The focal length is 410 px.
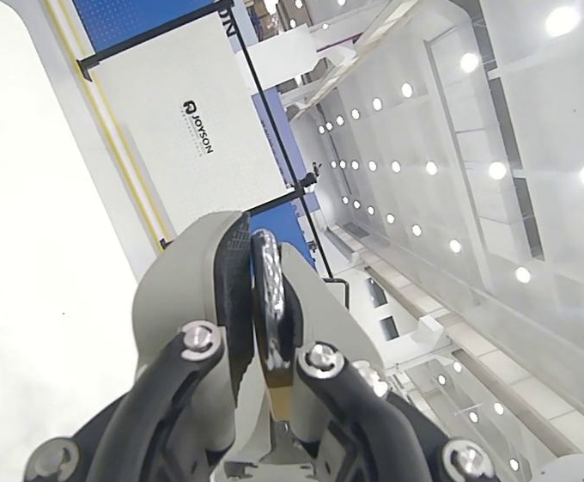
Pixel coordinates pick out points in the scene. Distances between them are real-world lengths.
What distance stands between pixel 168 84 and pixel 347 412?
315.5cm

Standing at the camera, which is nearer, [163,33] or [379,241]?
[163,33]

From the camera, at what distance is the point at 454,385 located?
6689 mm

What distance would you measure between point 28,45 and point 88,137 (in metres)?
2.207

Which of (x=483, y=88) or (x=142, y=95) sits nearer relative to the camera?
(x=142, y=95)

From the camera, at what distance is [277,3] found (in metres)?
7.565

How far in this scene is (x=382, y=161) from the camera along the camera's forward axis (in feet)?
25.478

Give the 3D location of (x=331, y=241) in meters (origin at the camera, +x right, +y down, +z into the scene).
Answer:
(0.737, 0.020, 7.881)

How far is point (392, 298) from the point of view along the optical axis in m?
7.690

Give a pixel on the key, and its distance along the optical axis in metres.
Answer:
(267, 309), 0.113 metres

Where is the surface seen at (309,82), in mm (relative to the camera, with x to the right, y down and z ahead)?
(314, -2857, 7525)

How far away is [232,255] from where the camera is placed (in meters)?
0.113

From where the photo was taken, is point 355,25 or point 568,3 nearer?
point 568,3

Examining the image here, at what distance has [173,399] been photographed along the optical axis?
80mm

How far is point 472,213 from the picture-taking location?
6.002 meters

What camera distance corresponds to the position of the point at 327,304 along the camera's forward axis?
11.1cm

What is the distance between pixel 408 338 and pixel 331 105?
4435 mm

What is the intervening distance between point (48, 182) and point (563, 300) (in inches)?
227.88
